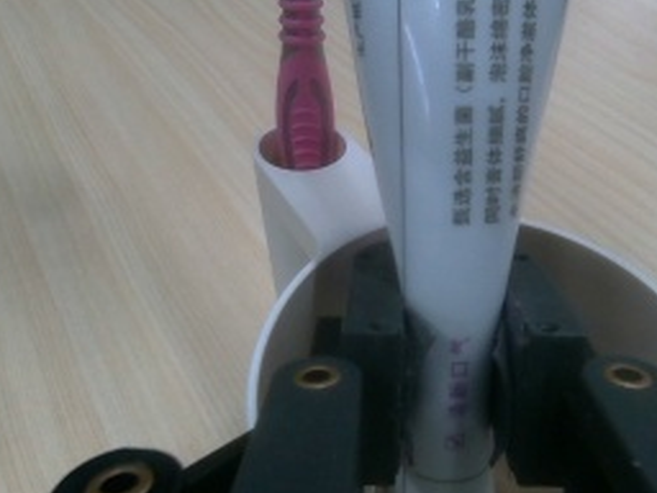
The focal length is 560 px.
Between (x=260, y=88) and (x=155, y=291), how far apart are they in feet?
0.450

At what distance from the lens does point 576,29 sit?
324 millimetres

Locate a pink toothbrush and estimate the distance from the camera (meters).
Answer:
(296, 57), 0.106 meters

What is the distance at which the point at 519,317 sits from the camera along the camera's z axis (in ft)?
0.246

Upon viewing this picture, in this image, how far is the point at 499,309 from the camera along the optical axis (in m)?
0.080

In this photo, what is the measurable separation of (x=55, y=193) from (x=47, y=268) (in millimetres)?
46

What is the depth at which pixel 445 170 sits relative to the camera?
0.070m

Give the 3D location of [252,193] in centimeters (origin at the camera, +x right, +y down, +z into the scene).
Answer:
(-3.4, -2.4, 26.1)

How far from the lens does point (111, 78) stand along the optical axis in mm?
332

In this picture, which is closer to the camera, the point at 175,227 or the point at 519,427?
the point at 519,427

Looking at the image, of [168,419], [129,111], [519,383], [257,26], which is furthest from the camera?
[257,26]

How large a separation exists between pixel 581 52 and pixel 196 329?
0.259 metres

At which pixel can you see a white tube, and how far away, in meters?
(460, 134), 0.068 meters

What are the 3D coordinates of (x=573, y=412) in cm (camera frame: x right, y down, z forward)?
(3.2, 2.1, 6.9)

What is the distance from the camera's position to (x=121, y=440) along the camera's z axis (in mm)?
193

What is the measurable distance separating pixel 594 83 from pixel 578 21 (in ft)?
0.213

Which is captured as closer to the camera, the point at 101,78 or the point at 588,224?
the point at 588,224

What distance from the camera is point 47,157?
0.958 ft

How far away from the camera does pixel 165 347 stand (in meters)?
0.214
